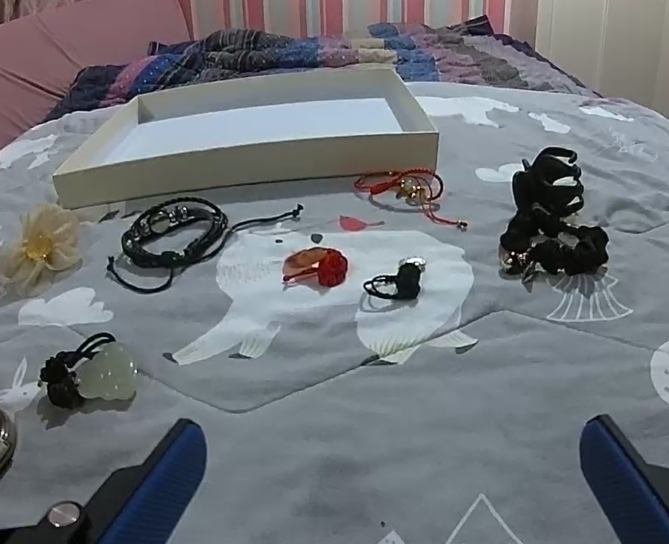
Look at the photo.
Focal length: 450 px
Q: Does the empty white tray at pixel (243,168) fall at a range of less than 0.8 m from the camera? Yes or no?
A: yes
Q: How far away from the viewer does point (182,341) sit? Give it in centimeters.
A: 22.0 cm
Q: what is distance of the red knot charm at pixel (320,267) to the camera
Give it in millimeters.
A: 251 mm
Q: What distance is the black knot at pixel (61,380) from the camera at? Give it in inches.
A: 7.3 in
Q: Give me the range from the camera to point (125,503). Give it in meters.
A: 0.074 m
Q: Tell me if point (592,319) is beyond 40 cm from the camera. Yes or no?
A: no
